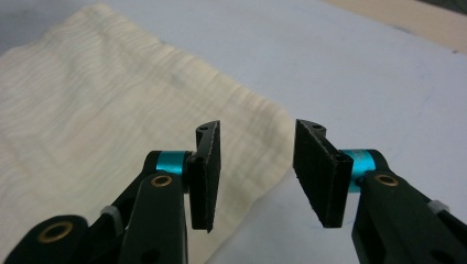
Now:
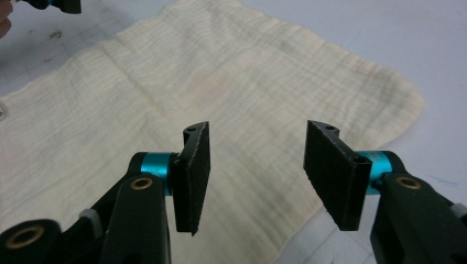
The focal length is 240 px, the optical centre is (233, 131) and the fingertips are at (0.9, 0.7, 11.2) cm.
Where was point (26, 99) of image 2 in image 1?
out of view
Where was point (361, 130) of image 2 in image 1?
[240, 181]
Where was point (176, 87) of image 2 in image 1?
[53, 136]
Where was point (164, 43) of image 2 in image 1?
[44, 77]
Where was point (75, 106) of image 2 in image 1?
out of view
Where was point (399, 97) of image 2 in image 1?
[278, 140]
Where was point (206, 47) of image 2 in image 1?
[91, 83]
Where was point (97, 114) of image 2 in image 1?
out of view
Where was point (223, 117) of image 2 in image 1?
[104, 172]
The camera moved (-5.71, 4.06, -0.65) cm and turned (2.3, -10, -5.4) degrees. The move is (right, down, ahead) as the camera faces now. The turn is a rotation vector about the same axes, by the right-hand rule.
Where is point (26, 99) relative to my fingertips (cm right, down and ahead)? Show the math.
Same point in image 1: out of view, so can't triangulate
Estimated depth ≈ 24.6 cm
Right of the camera ≈ -21.4 cm
Down from the camera ≈ -3.3 cm
From the fingertips = (right, down, depth) - fingertips = (-21.4, -3.3, 24.6) - (0.9, 0.7, 11.2) = (-22.3, -4.0, 13.4) cm
Between the fingers? no
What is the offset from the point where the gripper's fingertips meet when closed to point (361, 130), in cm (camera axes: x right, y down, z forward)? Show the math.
Same point in image 1: (240, 181)
Lens distortion: small
Corrected for the turn = (240, 181) rotated by (-2.3, 10, 5.4) degrees = (277, 195)
Parallax in x = 277 - 361 = -84 px
Pixels from centre = 277 - 233 = 44 px
Depth = (focal length · move right - pixels from centre · move ahead) / parallax = (240 · (-5.71) - 44 · (-0.65)) / (-84) = (-1370.4 - (-28.6)) / (-84) = -1341.8 / (-84) = 16.0 cm
Right of the camera = (x - centre x) · depth / focal length = (361 - 233) · 16.0 / 240 = 8.5 cm
Down from the camera = (y - centre y) · depth / focal length = (130 - 131) · 16.0 / 240 = -0.1 cm
From the fingertips = (right, down, depth) - fingertips = (8.5, -0.1, 16.0) - (0.9, 0.7, 11.2) = (7.6, -0.8, 4.8) cm
Between the fingers? no
